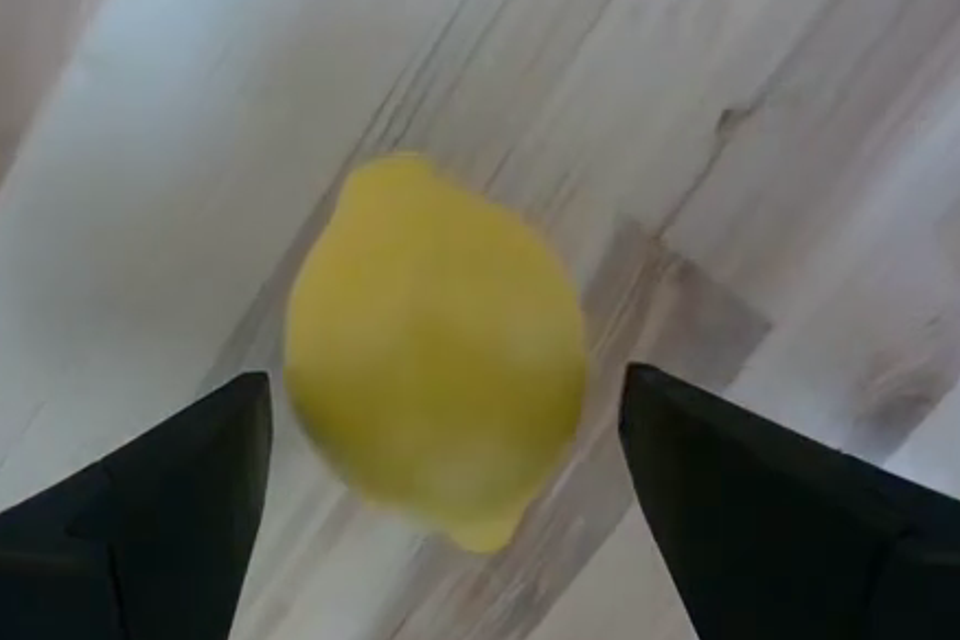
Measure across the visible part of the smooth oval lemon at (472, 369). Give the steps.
Actual span: about 4.4 cm
Edge pixels: (296, 276), (577, 424)
Apparent span = sqrt((577 - 296)^2 + (424 - 276)^2) = 318 px
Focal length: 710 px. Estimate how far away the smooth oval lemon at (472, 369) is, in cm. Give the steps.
Depth = focal length * actual span / apparent span = 710 * 4.4 / 318 = 9.8 cm
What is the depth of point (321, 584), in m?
0.140
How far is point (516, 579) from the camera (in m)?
0.146
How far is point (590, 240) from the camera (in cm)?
12.8
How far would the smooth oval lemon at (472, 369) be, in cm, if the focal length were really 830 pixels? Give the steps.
Depth = focal length * actual span / apparent span = 830 * 4.4 / 318 = 11.5 cm
